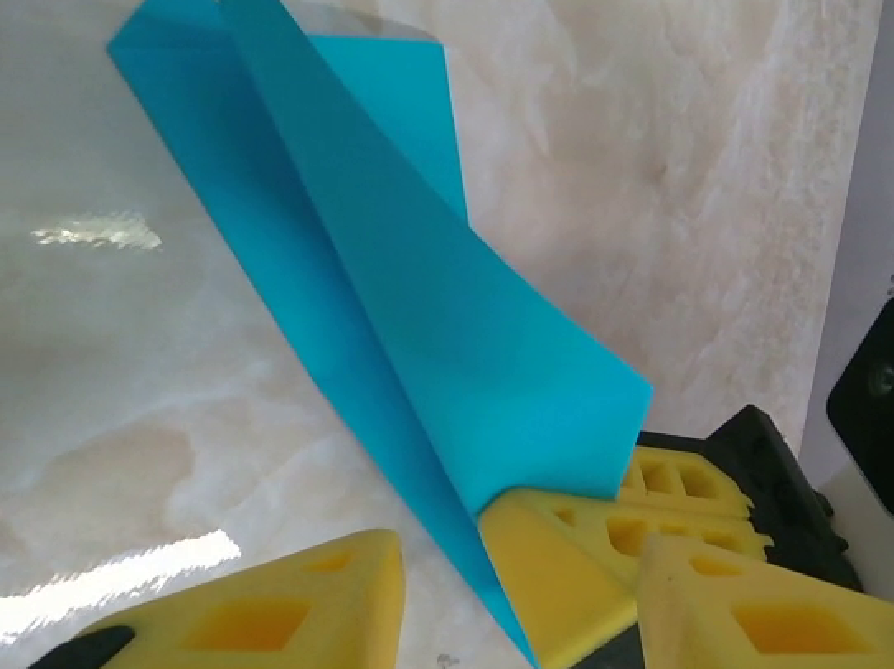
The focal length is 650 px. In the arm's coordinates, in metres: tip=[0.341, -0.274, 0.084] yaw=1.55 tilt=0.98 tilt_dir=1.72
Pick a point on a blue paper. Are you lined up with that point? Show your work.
Blue paper: pixel (497, 427)
Going straight down, the gripper lands at: (239, 435)
Gap right in the picture ~ 0.025 m
Gap up in the picture ~ 0.006 m
Picture right, in the arm's axes = (cos(yaw), sin(yaw)) = (cos(1.55), sin(1.55)) = (0.021, 1.000)
Picture up, in the arm's axes = (-sin(yaw), cos(yaw)) = (-1.000, 0.021)
Move = gap right * picture right + gap up * picture up = 0.025 * (0.021, 1.000) + 0.006 * (-1.000, 0.021) = (-0.005, 0.025) m
Target = tip + move = (0.341, -0.274) + (-0.005, 0.025) = (0.336, -0.249) m
Distance to move = sqrt((-0.005)**2 + 0.025**2) = 0.025 m
Lined up (within 0.02 m)? 0.025 >= 0.02, so no
